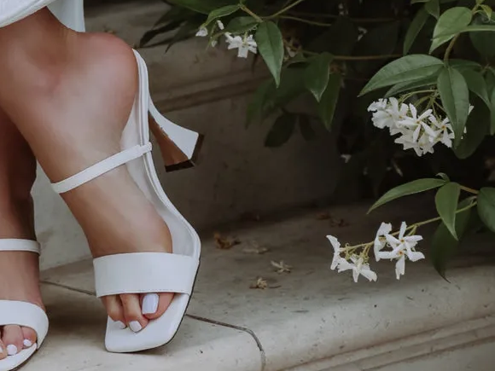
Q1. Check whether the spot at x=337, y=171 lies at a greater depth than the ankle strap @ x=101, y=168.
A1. yes

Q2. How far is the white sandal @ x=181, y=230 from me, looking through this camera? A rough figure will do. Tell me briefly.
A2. The camera is 1.5m from the white sandal @ x=181, y=230.

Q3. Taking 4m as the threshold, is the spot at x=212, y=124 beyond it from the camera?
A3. no

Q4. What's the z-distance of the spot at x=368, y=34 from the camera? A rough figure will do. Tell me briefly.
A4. 1.7m from the camera.

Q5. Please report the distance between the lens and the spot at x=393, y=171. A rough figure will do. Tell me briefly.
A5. 1.8m, roughly.

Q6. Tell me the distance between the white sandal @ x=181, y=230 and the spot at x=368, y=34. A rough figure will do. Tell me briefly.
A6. I get 0.3m.

